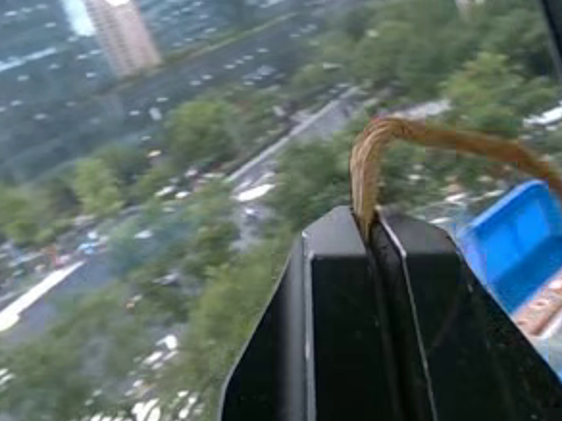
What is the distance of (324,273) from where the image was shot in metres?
0.076

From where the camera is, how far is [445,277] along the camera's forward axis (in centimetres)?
7.5

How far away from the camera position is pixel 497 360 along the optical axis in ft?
0.222

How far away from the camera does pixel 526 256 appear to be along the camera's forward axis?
674 mm

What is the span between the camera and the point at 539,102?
1430 millimetres

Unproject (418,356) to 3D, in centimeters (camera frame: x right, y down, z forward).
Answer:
(1.2, 1.3, 6.7)

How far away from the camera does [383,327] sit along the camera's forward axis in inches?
2.78

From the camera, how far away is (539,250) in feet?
2.206

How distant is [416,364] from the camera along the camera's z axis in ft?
0.216

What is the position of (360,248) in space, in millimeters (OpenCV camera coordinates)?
(9, 4, 83)

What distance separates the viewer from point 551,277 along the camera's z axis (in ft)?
1.992
